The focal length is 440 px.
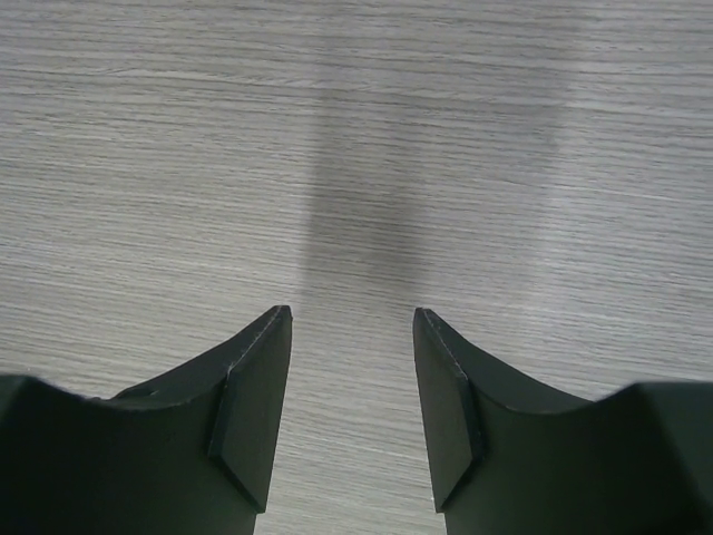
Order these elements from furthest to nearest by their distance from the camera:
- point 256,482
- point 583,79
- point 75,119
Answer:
1. point 75,119
2. point 583,79
3. point 256,482

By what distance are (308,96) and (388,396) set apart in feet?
0.463

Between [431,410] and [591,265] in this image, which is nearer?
[431,410]

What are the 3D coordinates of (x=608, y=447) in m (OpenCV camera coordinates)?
(0.023, 0.017, 0.040)

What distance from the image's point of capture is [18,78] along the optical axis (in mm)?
196

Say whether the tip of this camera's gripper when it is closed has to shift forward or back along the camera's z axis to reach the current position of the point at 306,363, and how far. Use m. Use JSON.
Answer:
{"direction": "forward", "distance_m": 0.062}

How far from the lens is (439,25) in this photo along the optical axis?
16.9 cm

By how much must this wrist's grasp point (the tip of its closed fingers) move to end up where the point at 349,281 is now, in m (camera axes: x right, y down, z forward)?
(-0.001, -0.011, 0.050)

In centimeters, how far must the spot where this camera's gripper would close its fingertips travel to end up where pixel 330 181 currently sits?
6.9

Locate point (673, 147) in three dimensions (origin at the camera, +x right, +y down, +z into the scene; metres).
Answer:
(0.123, -0.047, 0.169)

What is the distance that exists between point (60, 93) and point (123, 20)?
0.045 metres

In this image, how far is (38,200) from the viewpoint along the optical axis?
0.210 meters

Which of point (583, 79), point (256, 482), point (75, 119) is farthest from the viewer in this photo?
point (75, 119)

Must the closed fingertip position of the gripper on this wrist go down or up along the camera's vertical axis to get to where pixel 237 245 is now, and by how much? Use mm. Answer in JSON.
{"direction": "up", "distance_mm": 28}

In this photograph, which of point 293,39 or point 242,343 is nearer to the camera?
point 242,343

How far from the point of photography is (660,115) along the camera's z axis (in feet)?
0.546

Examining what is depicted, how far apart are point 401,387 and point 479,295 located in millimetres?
58

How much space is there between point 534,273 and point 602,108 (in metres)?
0.070

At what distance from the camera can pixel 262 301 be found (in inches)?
8.15

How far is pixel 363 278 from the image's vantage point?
198 millimetres

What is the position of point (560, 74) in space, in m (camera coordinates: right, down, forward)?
(0.079, -0.075, 0.168)

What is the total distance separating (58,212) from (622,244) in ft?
0.845

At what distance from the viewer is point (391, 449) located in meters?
0.217

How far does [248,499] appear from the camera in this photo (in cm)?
9.5

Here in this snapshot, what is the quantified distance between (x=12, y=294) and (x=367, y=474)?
20.6 centimetres

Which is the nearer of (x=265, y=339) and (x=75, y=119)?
(x=265, y=339)

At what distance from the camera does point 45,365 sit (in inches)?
9.16
